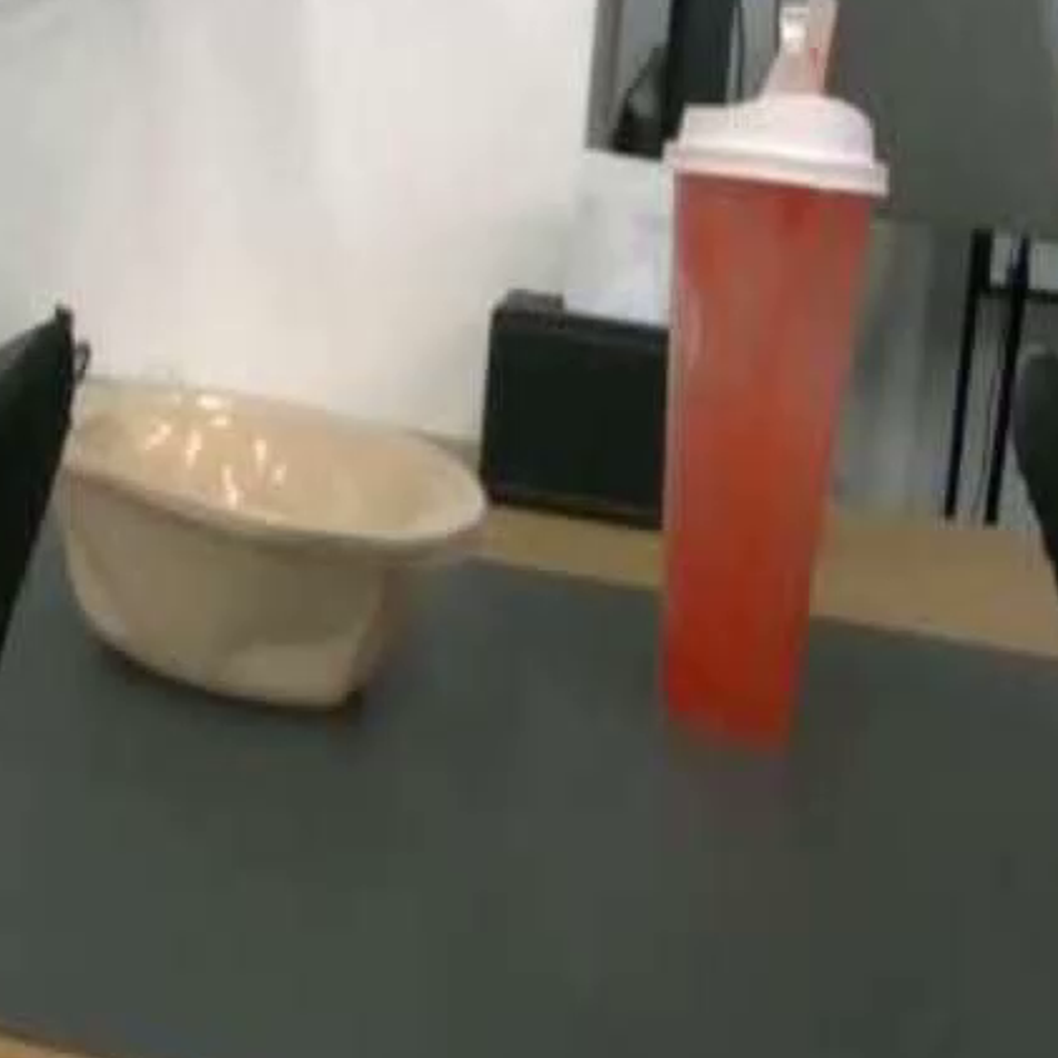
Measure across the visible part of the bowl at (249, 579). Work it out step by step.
True span ≈ 12.8 cm
Endpoints: (222, 691), (293, 406)
Apparent span = √((293 − 222)² + (691 − 406)²) = 294 px
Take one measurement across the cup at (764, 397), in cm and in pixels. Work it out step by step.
True span ≈ 6.6 cm
Endpoints: (670, 396), (844, 399)
Apparent span = √((844 − 670)² + (399 − 396)²) = 174 px
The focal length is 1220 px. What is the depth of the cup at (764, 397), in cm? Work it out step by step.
Distance from the camera = focal length × true span / apparent span = 1220 × 6.6 / 174 = 46.3 cm
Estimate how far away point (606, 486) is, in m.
0.78
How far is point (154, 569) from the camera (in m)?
0.46
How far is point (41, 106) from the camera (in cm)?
98.2
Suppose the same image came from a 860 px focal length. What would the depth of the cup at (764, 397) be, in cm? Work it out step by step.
Distance from the camera = focal length × true span / apparent span = 860 × 6.6 / 174 = 32.6 cm
